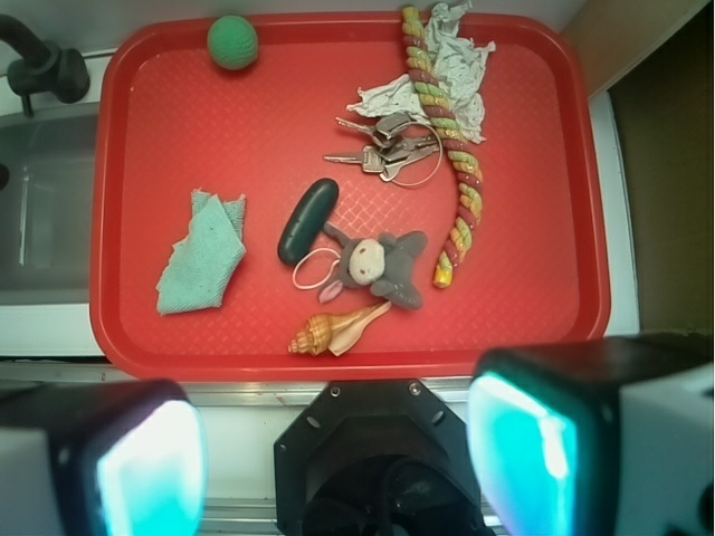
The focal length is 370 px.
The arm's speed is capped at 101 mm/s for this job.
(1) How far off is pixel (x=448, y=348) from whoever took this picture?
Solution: 30.1 cm
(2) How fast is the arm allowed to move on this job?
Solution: 101 mm/s
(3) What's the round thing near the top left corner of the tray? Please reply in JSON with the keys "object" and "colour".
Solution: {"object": "ball", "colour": "green"}
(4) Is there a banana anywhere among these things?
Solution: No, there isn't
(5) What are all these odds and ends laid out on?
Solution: A red plastic tray
